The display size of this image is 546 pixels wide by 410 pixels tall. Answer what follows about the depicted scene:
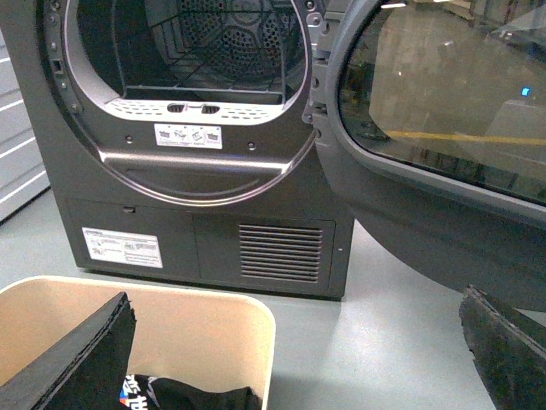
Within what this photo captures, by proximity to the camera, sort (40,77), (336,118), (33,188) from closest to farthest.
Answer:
(336,118) < (40,77) < (33,188)

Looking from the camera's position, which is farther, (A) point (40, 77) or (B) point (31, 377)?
(A) point (40, 77)

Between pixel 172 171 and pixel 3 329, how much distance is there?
366 millimetres

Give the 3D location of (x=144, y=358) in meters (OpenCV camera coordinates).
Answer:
(-0.191, 0.229, 0.580)

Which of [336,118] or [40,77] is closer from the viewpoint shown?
[336,118]

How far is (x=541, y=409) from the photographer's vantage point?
0.252 feet

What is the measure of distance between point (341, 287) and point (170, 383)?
38.2 centimetres

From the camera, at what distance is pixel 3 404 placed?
6.3 centimetres

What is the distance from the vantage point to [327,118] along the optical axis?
0.497m

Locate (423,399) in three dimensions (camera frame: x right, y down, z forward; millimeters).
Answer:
(240, 310, 637)

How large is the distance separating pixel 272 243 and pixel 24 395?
702 millimetres

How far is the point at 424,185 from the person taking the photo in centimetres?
43.0

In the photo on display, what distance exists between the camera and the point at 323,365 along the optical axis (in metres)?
0.690

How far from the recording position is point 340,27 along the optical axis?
0.452 m

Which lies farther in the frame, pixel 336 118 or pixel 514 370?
pixel 336 118

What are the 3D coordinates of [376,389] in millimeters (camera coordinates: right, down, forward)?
(169, 301, 650)

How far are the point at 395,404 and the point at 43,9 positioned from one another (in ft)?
2.754

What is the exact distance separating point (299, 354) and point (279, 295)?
0.544 ft

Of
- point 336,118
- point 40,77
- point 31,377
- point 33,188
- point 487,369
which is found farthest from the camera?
point 33,188

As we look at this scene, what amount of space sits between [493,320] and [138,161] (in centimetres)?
71.1

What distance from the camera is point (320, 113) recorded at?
19.99 inches

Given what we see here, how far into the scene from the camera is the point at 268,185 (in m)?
0.711

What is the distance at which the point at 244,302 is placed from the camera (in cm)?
50.1
